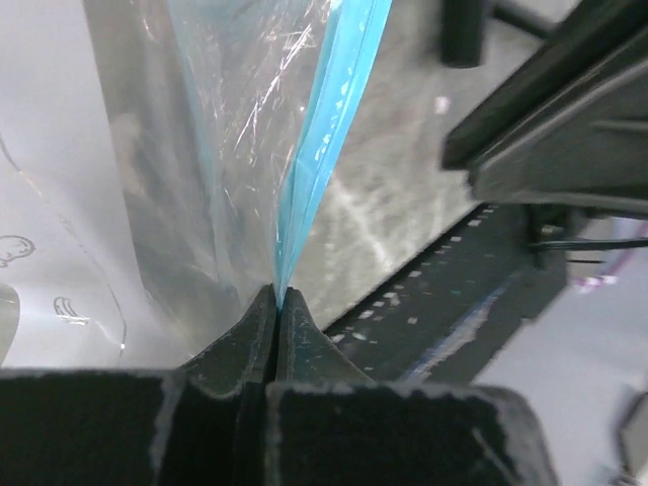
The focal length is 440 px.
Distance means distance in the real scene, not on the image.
Operator: How far would I have to move to get from the spot at pixel [20, 432] to the spot at pixel [322, 236] in a straight line?
Robot: 7.5 inches
Operator: Estimate how far from the lens the spot at pixel [429, 148] is.
Robot: 10.0 inches
Operator: is the spot at pixel [44, 25] more distant from the lens than the spot at pixel [533, 23]
Robot: no
Operator: Let me know the depth of the spot at pixel [322, 236].
Robot: 8.6 inches
Operator: Depth order question: does the spot at pixel [20, 432] come after the spot at pixel [609, 91] going away from the camera?
Robot: no
Operator: Camera-to-spot at pixel [52, 251] range?
Robot: 5.8 inches
Operator: how far is the spot at pixel [609, 91] from the spot at pixel [533, 23] in real life
Robot: 7.9 inches
